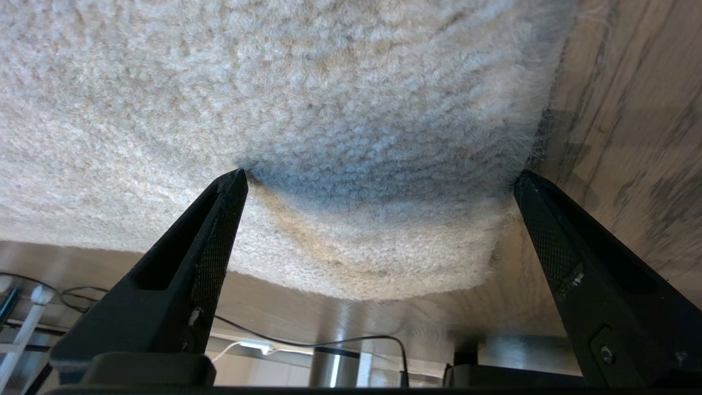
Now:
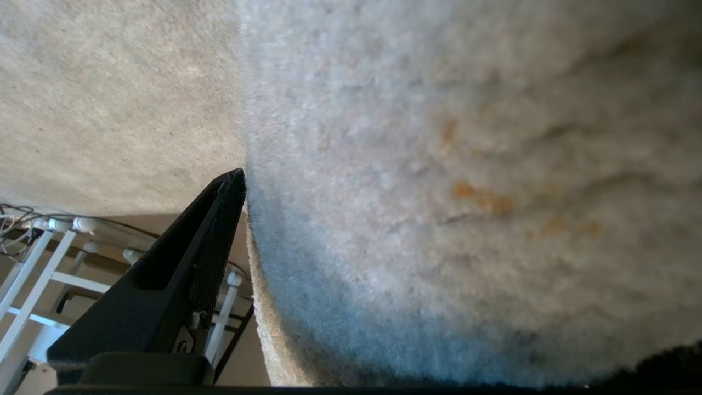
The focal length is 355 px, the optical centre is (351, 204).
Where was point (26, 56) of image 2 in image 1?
out of view
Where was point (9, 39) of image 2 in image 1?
out of view
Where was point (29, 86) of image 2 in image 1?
out of view
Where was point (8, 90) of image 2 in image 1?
out of view
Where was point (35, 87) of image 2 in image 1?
out of view
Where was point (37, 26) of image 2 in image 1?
out of view
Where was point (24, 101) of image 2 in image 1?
out of view
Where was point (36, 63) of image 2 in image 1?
out of view
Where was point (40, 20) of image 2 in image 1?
out of view
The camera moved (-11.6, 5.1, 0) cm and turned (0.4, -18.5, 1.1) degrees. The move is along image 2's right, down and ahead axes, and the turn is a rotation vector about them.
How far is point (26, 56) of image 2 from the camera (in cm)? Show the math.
In image 1: out of view, so can't triangulate
Depth by eye ≈ 28.1 cm
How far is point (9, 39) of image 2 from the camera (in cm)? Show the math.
In image 1: out of view, so can't triangulate
Depth by eye ≈ 26.6 cm
